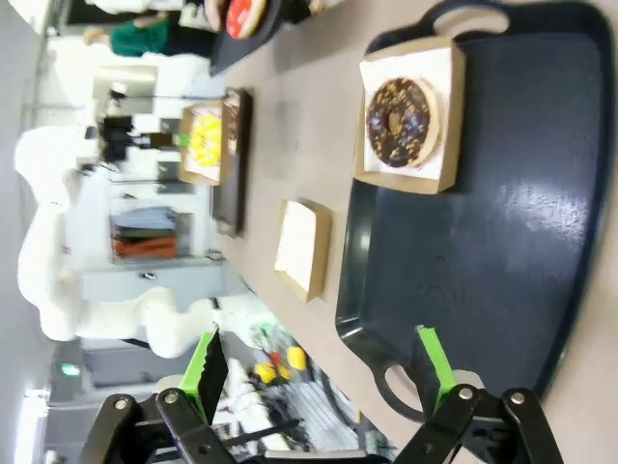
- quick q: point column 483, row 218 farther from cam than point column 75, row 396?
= no
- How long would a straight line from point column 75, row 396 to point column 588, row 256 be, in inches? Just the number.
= 187.4
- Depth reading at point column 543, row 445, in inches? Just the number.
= 2.4
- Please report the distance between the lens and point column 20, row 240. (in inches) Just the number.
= 119.6
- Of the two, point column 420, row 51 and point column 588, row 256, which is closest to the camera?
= point column 588, row 256
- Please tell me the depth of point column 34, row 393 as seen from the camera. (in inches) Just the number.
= 112.6
